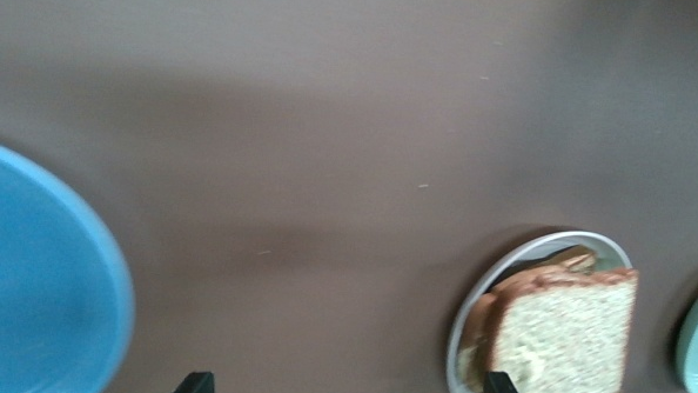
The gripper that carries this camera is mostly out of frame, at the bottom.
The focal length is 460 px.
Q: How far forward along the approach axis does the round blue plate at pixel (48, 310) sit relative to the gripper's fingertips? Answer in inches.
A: 3.6 in more.
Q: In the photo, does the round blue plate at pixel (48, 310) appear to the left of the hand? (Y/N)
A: Y
